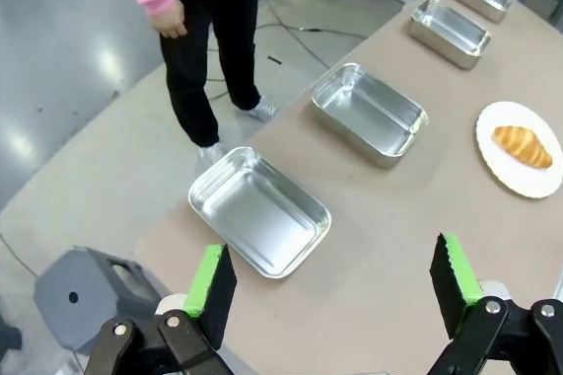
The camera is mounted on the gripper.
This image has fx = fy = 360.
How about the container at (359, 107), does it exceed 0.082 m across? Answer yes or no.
yes
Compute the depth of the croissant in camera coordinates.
~0.61 m
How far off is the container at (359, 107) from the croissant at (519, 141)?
~0.32 m
